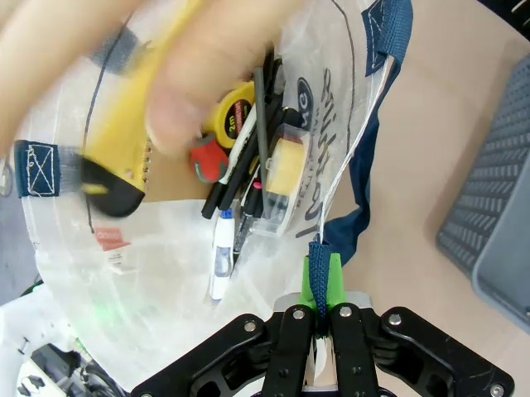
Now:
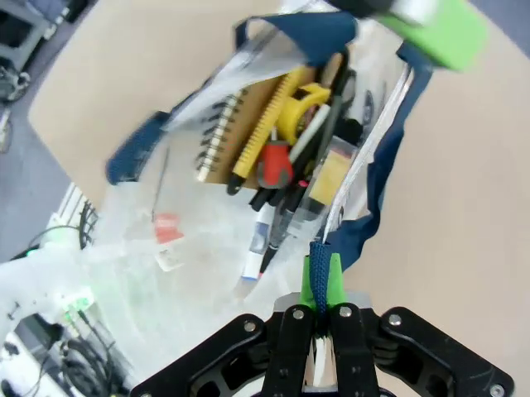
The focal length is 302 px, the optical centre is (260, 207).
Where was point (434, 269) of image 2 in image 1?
[403, 246]
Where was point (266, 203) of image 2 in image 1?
[216, 209]
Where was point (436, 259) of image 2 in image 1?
[403, 236]
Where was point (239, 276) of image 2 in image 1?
[206, 286]
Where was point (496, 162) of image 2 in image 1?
[455, 120]
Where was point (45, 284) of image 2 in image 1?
[49, 317]
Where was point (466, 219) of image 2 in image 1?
[430, 188]
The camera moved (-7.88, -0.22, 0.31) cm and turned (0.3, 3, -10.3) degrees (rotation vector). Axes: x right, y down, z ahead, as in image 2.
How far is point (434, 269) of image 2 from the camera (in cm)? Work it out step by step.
Match in image 1: (403, 246)
Lens distortion: too large to triangulate
Depth by eye: about 33.3 cm
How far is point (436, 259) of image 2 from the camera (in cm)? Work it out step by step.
Match in image 1: (403, 236)
Lens distortion: too large to triangulate
Depth by eye: about 33.3 cm
